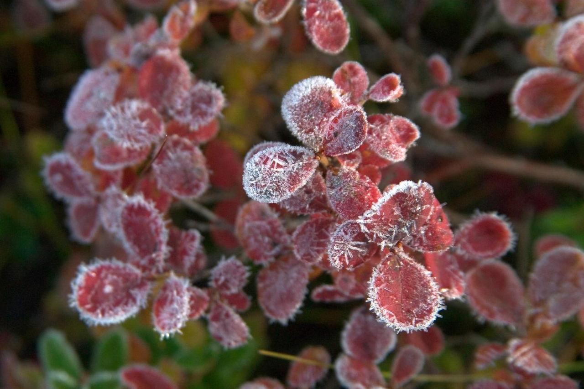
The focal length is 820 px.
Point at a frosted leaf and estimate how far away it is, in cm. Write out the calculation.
Location: (108, 292)
Endpoints: (69, 297), (149, 287)
Size in pixels = √((149 - 69)² + (297 - 287)²) = 81 px
True size ≈ 1.6 cm
Distance from the camera = focal length · true size / size in pixels = 820 · 1.6 / 81 = 16.2 cm
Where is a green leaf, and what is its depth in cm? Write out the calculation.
Location: (58, 355)
Endpoints: (42, 334), (78, 379)
Size in pixels = √((78 - 42)² + (379 - 334)²) = 58 px
True size ≈ 1.5 cm
Distance from the camera = focal length · true size / size in pixels = 820 · 1.5 / 58 = 21.2 cm
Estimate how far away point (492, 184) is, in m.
0.254
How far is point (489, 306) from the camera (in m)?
0.176
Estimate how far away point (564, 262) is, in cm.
18.0
